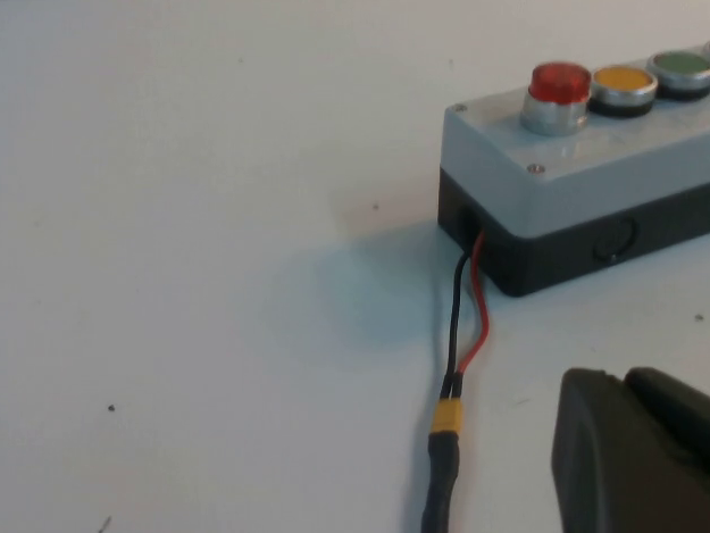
the glowing button at column 558, row 86 distance from lens: 281 mm.
the spot at column 8, row 500 or the spot at column 494, row 113 farther away: The spot at column 494, row 113.
farther from viewpoint the spot at column 373, row 410 vs the spot at column 367, row 192: The spot at column 367, row 192.
the spot at column 659, row 488/the box at column 592, row 186 farther from lens: The box at column 592, row 186.
farther of the spot at column 13, row 467 and the spot at column 648, row 267: The spot at column 648, row 267.
